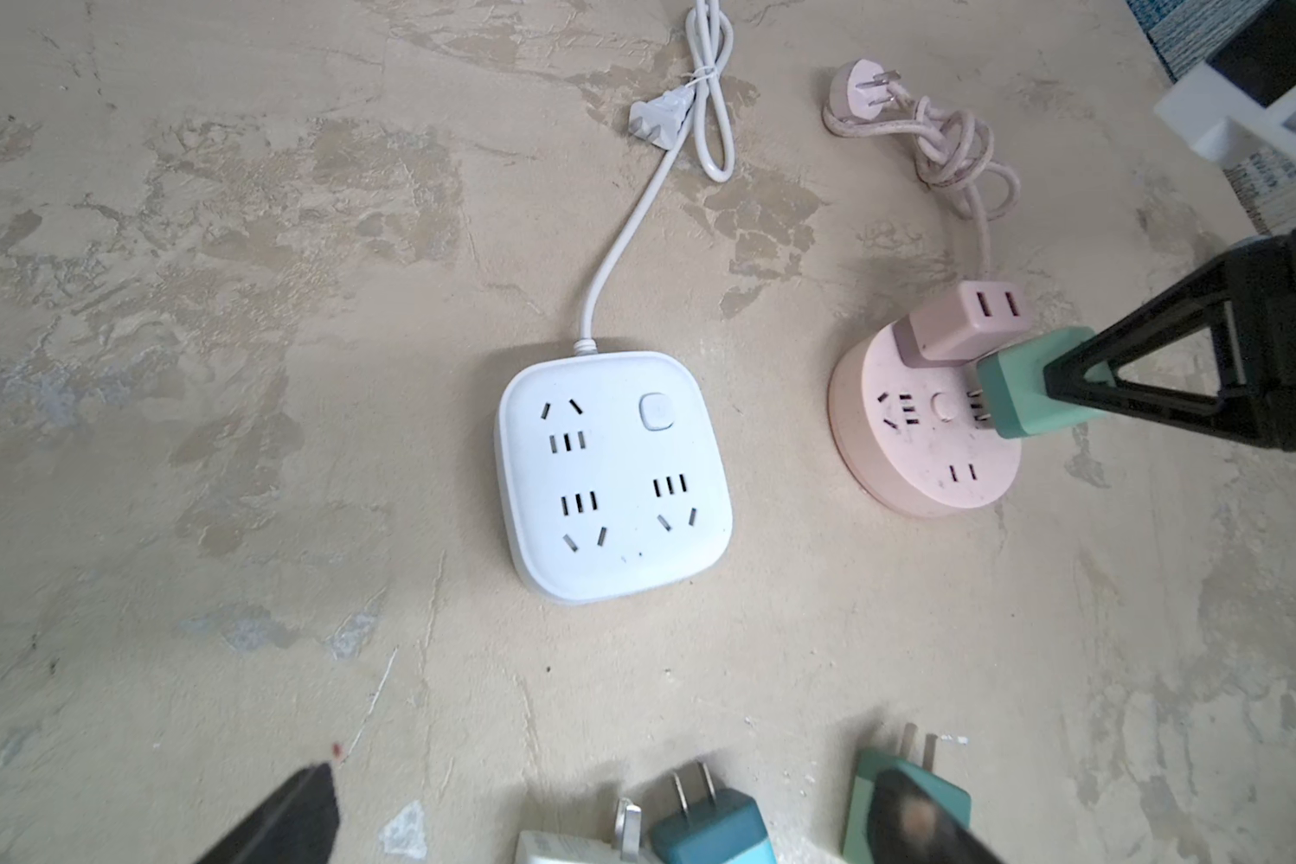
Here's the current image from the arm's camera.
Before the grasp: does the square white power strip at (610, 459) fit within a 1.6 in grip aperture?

no

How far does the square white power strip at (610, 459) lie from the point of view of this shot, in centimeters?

25.1 cm

